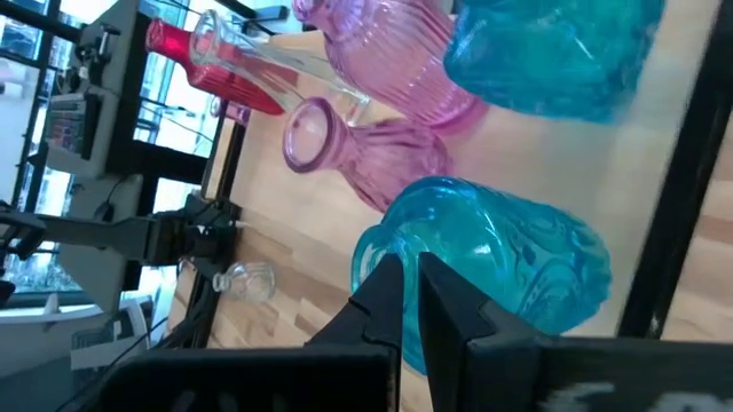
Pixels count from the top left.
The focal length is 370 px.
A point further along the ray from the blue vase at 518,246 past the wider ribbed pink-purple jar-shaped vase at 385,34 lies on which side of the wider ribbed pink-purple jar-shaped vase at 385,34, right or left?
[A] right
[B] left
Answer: B
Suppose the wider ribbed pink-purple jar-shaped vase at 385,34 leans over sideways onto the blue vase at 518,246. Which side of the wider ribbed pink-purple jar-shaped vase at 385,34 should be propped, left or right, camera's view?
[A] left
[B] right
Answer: B
